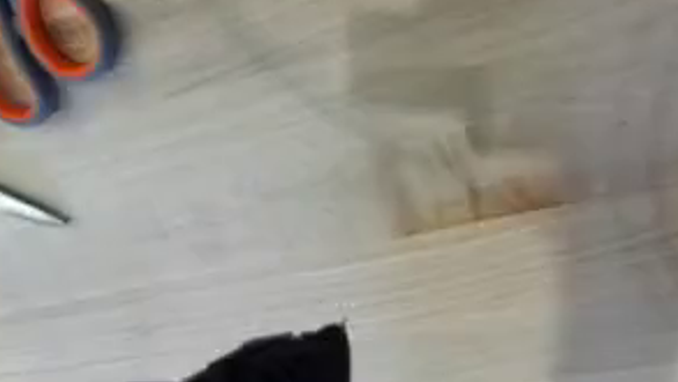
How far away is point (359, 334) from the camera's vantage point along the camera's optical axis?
425 millimetres

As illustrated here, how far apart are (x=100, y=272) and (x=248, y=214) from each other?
0.09 meters

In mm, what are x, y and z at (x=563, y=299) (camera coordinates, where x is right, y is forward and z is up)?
(107, 397, -52)

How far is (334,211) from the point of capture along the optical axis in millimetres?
403

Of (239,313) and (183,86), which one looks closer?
(183,86)

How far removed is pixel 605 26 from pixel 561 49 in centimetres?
1.9

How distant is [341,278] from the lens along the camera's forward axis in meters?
0.42

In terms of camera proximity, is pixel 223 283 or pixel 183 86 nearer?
pixel 183 86

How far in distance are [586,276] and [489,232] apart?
0.05 m

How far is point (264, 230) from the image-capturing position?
0.41 meters

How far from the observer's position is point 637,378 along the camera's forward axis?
0.41m

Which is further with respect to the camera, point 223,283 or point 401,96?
point 223,283

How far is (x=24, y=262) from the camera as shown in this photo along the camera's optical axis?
448 millimetres

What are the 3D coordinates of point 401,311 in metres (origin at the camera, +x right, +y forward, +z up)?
(0.031, 0.416, -0.060)

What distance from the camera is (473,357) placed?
418 millimetres

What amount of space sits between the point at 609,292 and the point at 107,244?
251 millimetres

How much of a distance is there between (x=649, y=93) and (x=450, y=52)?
0.278ft

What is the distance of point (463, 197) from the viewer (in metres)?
0.39

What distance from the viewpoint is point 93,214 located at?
0.43 m

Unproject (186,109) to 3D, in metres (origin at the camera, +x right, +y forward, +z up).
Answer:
(-0.071, 0.399, 0.037)

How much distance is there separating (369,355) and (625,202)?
14.7cm
